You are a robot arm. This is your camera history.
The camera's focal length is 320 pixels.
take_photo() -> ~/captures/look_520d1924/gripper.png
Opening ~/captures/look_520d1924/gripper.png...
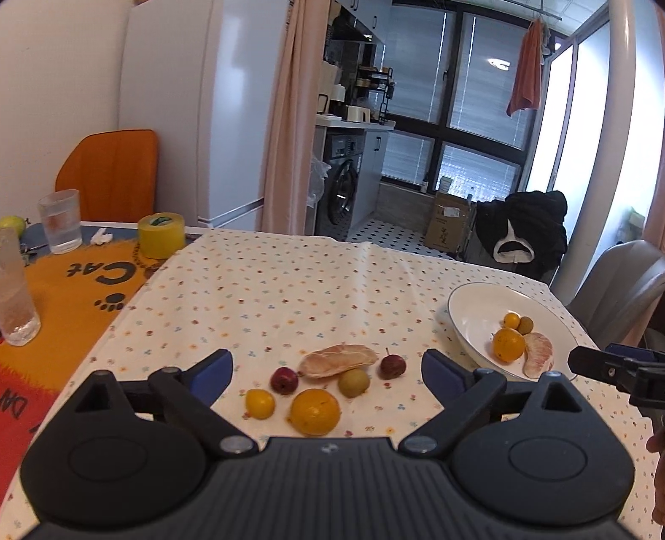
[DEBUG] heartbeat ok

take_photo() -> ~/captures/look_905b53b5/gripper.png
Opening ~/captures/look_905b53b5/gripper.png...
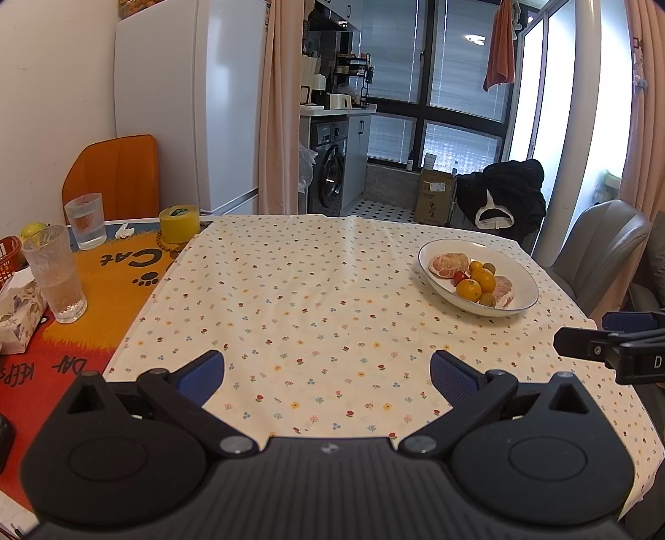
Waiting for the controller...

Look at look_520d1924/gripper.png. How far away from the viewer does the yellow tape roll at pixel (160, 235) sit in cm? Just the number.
42.5
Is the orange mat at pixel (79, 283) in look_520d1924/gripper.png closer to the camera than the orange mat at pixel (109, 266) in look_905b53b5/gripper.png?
yep
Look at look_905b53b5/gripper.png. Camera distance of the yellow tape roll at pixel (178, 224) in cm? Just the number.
52.4
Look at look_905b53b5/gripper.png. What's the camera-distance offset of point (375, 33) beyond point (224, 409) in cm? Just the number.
210.4
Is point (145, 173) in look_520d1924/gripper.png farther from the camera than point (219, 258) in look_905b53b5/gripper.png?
yep
